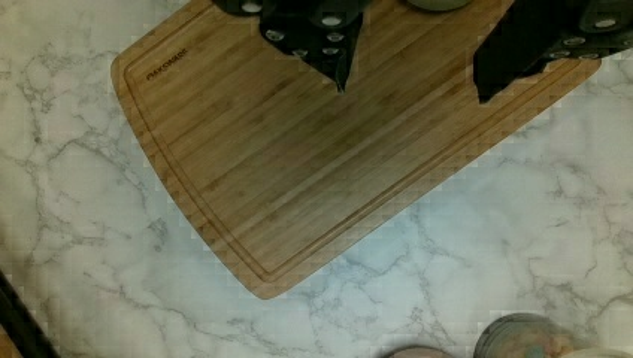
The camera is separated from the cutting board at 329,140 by 45 cm.
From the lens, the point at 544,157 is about 45 cm away.
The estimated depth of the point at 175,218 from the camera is 47 cm.
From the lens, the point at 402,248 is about 45 cm away.
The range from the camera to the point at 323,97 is 45 cm.
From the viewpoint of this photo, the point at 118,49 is 49 cm away.
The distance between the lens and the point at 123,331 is 46 cm.
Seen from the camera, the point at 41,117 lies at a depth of 49 cm.
